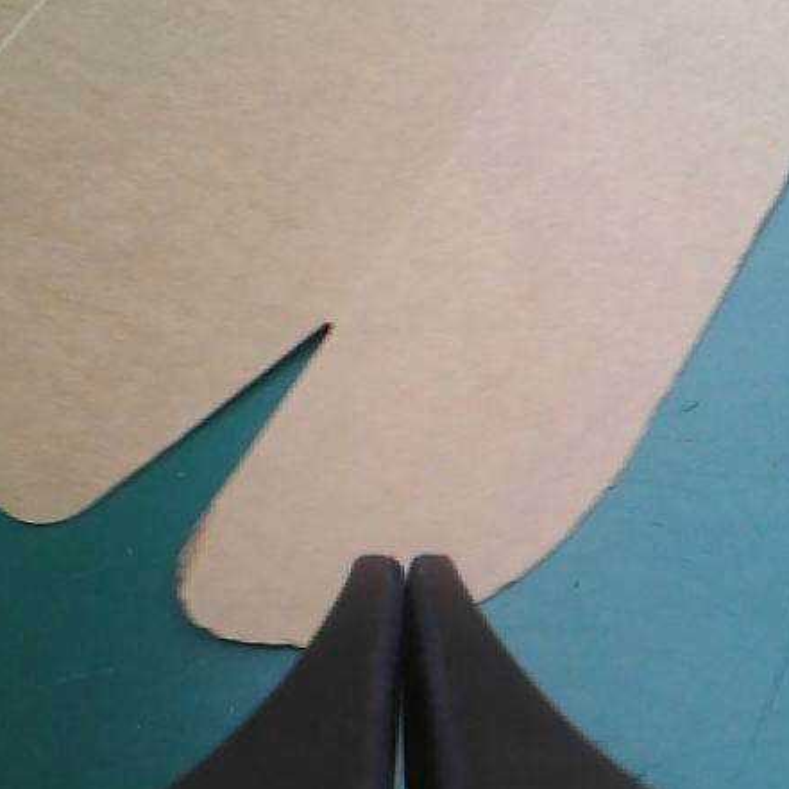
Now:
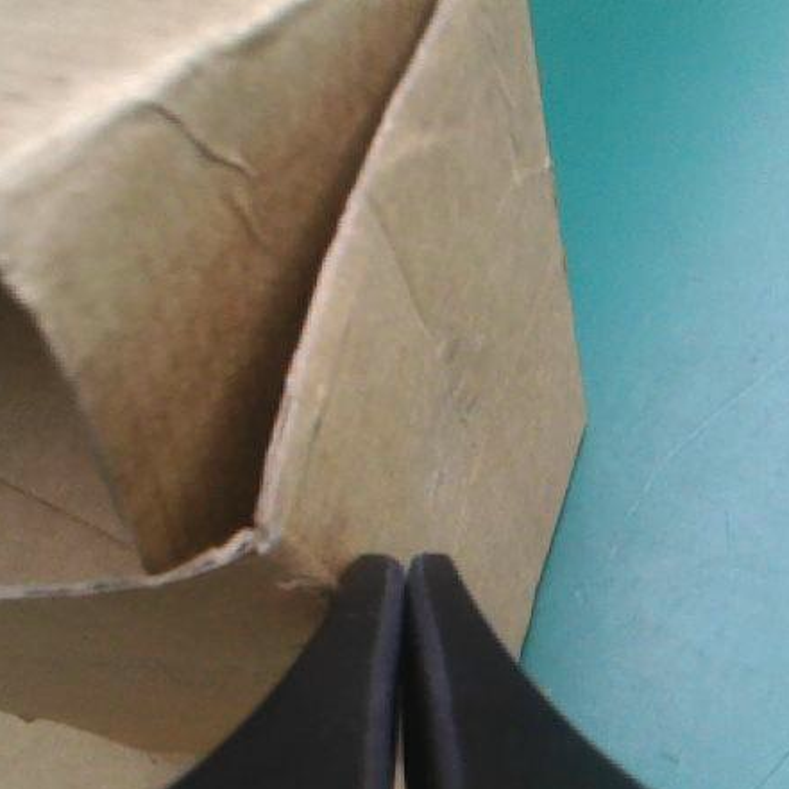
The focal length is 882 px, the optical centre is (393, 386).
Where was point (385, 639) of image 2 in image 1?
on the gripper
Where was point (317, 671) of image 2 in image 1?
on the gripper
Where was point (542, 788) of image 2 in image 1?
on the gripper
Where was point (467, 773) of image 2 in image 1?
on the gripper
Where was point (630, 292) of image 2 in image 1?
out of view
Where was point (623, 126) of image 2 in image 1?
out of view
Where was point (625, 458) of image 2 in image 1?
out of view
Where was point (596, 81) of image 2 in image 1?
out of view
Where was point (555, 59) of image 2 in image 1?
out of view
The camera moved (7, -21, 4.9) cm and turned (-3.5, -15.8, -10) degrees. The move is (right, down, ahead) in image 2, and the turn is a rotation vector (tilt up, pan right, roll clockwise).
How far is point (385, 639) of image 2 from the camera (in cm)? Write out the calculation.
Match in image 1: it moves with the camera, so can't triangulate
Depth ≈ 9.4 cm
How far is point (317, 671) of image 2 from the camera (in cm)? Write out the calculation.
Match in image 1: it moves with the camera, so can't triangulate
Depth ≈ 8.7 cm
